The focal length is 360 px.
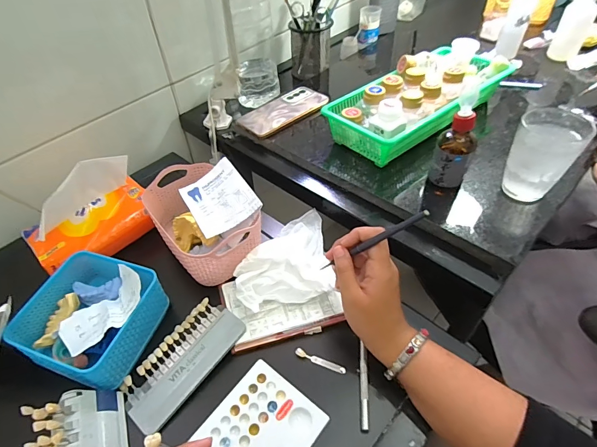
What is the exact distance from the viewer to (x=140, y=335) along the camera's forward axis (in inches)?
15.59

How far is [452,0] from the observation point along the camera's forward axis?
1.330m

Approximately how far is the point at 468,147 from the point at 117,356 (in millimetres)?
464

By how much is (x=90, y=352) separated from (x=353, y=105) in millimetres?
469

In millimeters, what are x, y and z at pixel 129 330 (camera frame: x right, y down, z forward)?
(-184, 117, 375)

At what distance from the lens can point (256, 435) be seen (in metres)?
0.345

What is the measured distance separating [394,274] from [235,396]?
0.673 feet

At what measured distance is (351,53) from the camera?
81.5 cm

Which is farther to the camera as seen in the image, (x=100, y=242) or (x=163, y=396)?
(x=100, y=242)

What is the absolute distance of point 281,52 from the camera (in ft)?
2.627

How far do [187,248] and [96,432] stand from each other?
23.2 centimetres

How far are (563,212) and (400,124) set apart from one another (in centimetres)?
50.4

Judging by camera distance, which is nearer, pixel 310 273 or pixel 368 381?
pixel 368 381

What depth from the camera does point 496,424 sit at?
12.62 inches

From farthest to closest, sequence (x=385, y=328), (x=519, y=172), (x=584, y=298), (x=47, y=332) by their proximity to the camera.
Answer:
(x=584, y=298), (x=519, y=172), (x=47, y=332), (x=385, y=328)

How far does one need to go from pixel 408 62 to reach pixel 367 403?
0.482 m

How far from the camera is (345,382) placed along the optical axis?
38.5 cm

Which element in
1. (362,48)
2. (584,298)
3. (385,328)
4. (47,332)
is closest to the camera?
(385,328)

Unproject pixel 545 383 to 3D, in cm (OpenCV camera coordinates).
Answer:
(43.2, 28.4, 68.3)

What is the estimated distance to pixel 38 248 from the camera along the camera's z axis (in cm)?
44.7

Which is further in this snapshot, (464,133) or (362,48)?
(362,48)

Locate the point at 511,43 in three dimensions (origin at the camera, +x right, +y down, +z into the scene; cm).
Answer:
(38.7, -33.1, 70.4)

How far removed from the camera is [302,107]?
2.057ft
